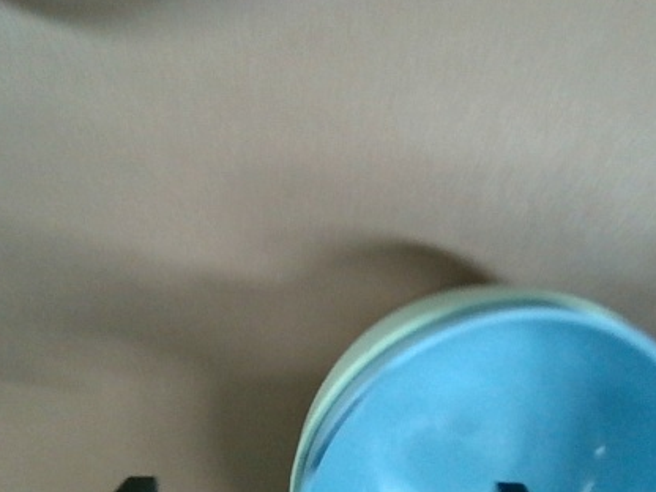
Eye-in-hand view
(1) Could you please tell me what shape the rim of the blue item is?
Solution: Round, like a circle
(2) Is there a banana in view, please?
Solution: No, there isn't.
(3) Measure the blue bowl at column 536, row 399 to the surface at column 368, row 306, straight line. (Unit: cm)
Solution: 7.2 cm.
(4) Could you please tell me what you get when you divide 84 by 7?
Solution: Dividing 84 by 7 gives 12.
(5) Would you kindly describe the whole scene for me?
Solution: A blue bowl-like item sits inside a pale green one at the lower right, partly cut off by the edge of the photo. The surface around them is a plain beige-brown with soft shadows across it. Small dark tips show at the bottom edge, and the picture is rather blurry.
